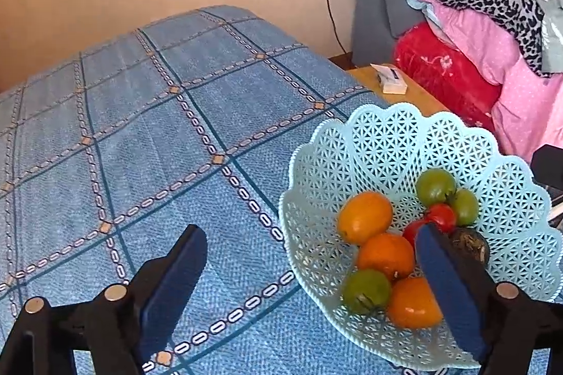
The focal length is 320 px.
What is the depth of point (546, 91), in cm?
88.7
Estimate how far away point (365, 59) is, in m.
1.67
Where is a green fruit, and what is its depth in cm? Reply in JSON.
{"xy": [366, 291], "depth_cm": 16.2}
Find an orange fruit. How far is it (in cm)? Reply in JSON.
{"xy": [366, 214], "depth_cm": 21.2}
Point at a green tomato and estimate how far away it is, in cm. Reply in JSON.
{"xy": [466, 205], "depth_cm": 23.3}
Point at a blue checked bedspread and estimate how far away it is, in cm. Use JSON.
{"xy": [79, 175], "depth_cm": 26.7}
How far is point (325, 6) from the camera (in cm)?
146.0
